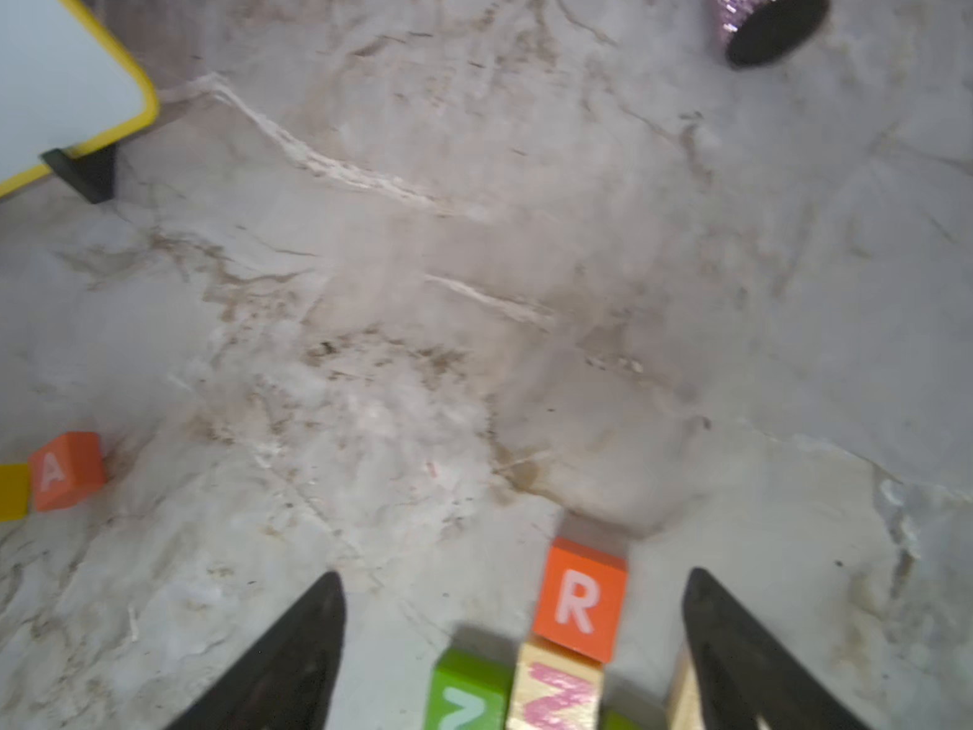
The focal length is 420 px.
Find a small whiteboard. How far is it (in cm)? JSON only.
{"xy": [37, 84], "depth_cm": 22.1}
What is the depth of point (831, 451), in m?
0.15
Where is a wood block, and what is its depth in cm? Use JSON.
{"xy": [558, 679], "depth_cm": 14.8}
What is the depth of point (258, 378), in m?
0.22
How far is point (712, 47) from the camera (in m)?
0.19
